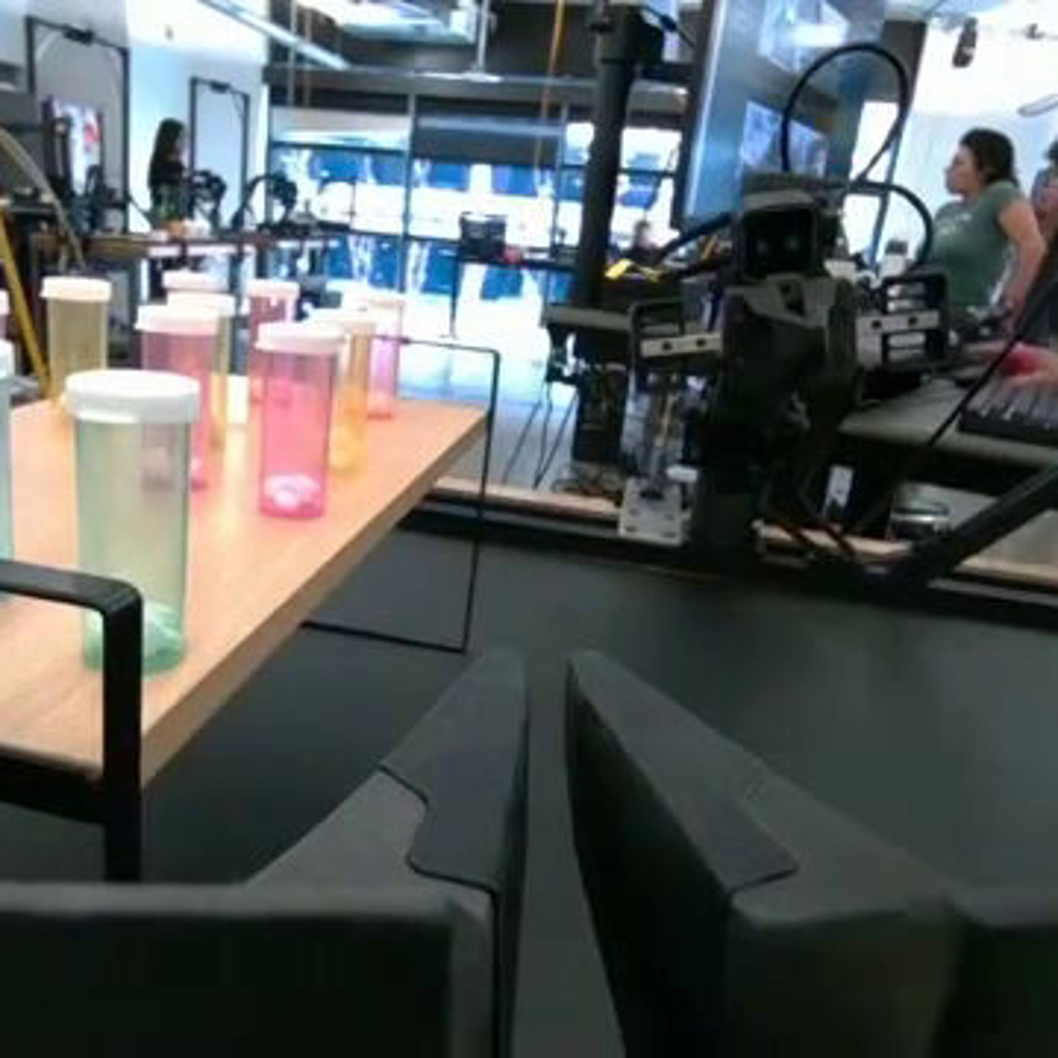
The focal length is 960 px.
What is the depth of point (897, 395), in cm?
120.9
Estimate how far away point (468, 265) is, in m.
4.543
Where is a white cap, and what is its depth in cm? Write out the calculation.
Location: (154, 398)
Edge pixels: (66, 396), (198, 396)
Span in pixels = 198 - 66 = 132 px
True span ≈ 2.7 cm
Distance = focal length · true span / span in pixels = 960 · 2.7 / 132 = 19.6 cm
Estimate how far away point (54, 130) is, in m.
4.332
